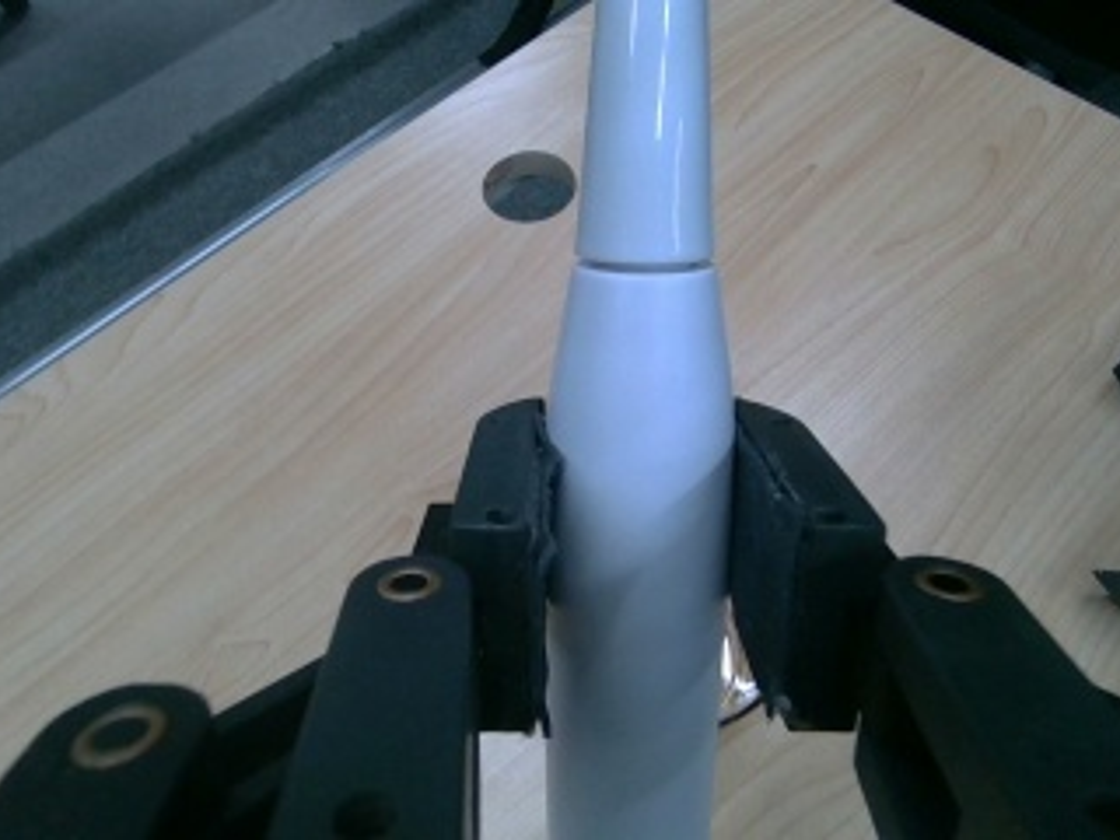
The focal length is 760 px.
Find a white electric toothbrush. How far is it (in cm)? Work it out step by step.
Pixel: (642, 383)
Edge pixels: (551, 419), (732, 420)
Span in pixels = √((732 - 551)² + (420 - 419)²) = 181 px
Real span ≈ 2.2 cm
Depth = focal length · real span / span in pixels = 760 · 2.2 / 181 = 9.2 cm
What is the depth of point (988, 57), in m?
0.423
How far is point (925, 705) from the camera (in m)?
0.061
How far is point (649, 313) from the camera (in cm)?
8.7
